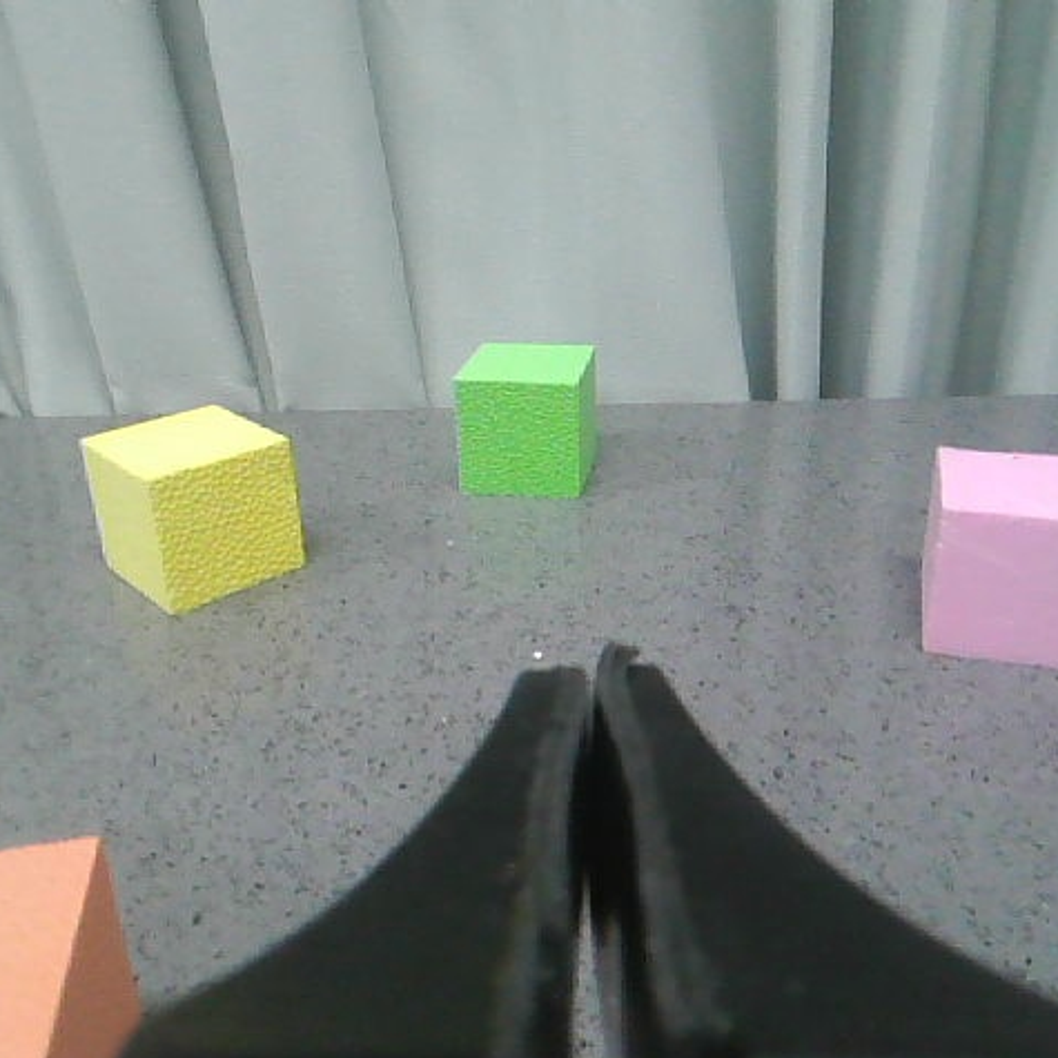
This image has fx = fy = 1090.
Side to side, the width of the yellow cube is about 9cm.
